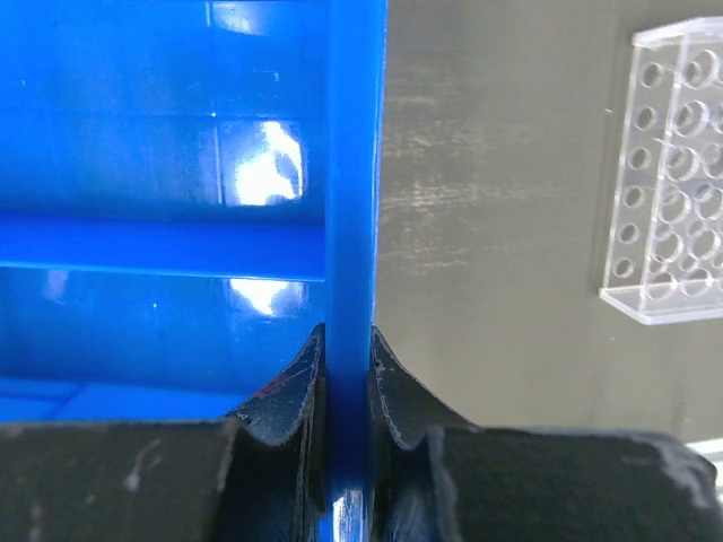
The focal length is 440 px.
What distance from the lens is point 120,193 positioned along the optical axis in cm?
17.4

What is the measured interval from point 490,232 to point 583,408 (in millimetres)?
135

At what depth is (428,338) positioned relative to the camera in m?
0.243

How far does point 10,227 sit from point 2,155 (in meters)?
0.031

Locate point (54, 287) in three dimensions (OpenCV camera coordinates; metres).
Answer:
(-0.132, 0.005, 0.188)

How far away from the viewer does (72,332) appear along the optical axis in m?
0.193

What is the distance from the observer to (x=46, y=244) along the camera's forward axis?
0.509 feet

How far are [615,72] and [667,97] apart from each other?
1.25 inches

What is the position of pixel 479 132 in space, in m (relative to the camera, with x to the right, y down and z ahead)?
(0.056, -0.068, 0.210)

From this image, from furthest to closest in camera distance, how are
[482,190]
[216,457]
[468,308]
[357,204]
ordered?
[468,308]
[482,190]
[357,204]
[216,457]

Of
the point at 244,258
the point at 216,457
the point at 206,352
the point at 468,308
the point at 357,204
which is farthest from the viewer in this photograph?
the point at 468,308

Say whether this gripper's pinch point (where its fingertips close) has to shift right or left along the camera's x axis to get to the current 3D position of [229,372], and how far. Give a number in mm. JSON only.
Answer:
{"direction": "left", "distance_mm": 55}

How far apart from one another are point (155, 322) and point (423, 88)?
15.8cm

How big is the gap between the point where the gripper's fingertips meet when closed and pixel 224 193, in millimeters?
76

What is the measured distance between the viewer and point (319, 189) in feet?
0.561

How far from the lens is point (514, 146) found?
21.4 cm

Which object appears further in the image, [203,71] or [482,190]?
[482,190]

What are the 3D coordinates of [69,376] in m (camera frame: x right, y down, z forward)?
(-0.133, 0.046, 0.200)

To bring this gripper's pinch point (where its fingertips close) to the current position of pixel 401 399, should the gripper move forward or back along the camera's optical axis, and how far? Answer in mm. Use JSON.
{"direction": "back", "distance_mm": 63}

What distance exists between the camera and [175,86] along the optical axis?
0.162 metres

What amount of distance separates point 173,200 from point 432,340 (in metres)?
0.148

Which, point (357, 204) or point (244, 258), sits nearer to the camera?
point (357, 204)

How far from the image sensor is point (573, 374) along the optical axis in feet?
0.862

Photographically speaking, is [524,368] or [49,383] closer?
[49,383]

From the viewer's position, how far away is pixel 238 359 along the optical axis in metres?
0.195

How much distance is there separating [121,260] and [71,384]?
9.2 centimetres

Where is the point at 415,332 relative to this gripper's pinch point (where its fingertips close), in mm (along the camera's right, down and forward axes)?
(33, 11, 92)
